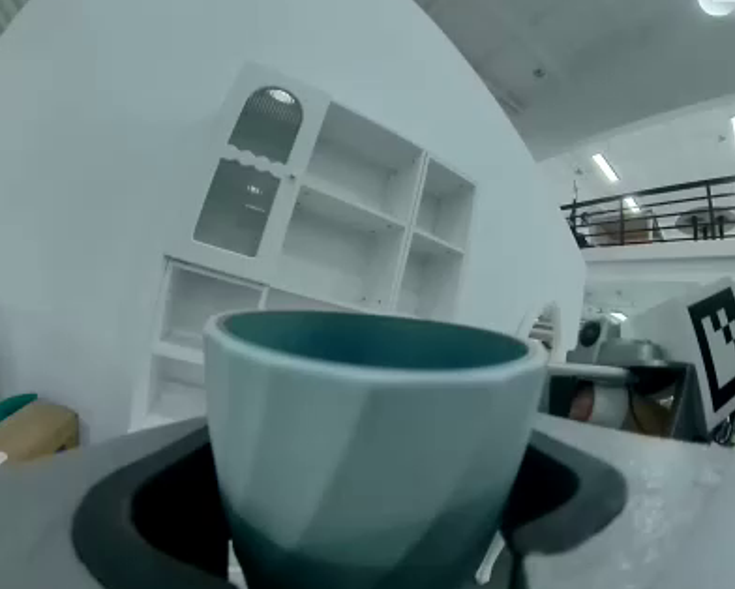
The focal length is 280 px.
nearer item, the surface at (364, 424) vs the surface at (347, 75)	The surface at (364, 424)
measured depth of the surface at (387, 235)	40.0 in
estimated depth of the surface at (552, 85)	128.7 in
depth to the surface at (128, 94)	26.3 in
